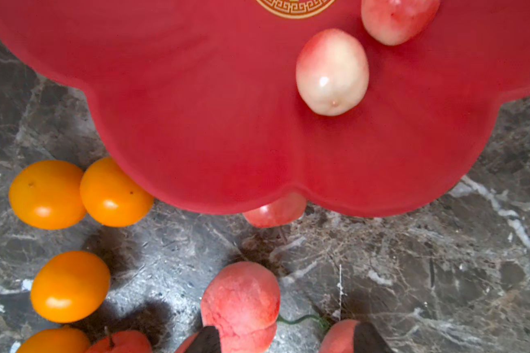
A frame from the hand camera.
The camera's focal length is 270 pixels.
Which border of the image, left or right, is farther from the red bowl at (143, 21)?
Right.
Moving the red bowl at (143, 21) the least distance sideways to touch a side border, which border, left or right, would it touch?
Left.
